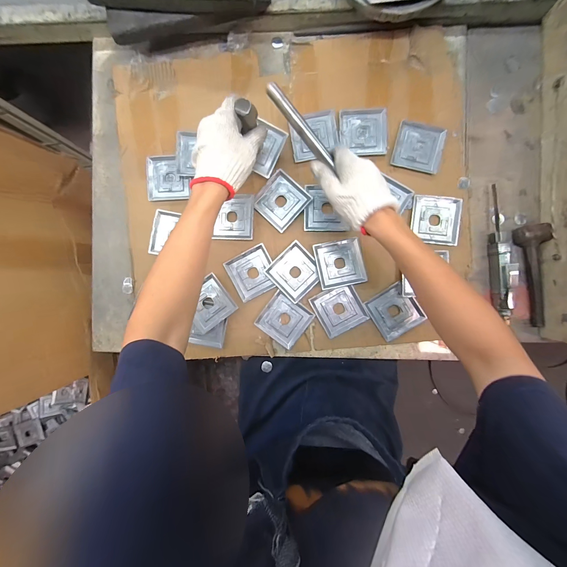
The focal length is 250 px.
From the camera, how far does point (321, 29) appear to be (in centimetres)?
48.6

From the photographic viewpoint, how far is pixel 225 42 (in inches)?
19.43

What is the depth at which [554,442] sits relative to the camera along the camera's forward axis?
8.75 inches

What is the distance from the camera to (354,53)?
482mm

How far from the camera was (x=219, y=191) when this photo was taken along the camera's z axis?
35.1 cm

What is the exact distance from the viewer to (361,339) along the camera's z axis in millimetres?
486

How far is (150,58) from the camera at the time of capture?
502mm

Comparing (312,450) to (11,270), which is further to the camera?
(11,270)

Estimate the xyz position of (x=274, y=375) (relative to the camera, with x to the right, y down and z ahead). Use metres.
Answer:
(-0.018, 0.187, 0.504)

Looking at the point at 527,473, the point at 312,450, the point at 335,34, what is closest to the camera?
the point at 527,473

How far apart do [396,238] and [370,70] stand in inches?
15.21

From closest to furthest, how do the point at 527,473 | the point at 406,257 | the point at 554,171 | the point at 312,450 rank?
the point at 527,473 < the point at 406,257 < the point at 312,450 < the point at 554,171

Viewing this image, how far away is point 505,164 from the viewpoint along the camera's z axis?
478mm

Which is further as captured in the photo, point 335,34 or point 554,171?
point 335,34

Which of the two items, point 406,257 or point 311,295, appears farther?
point 311,295

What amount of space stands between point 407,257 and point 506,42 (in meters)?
0.534

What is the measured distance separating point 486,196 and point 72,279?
0.922 metres

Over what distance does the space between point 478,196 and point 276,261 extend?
404 millimetres

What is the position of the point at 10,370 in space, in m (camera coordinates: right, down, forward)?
(-0.521, 0.165, 0.471)

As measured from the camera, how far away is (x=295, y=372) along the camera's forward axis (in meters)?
0.493

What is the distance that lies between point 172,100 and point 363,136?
39.1 cm

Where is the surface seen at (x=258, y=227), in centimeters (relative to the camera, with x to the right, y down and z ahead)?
(-5.0, -11.1, 49.2)

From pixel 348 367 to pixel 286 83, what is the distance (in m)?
0.590
